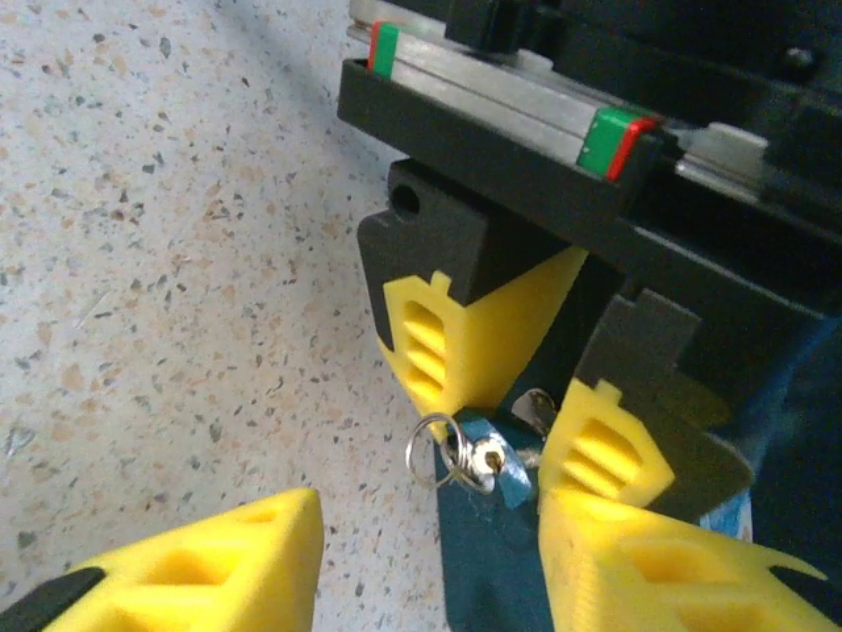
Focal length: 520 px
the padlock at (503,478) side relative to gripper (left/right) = right
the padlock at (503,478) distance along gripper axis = 1.9cm
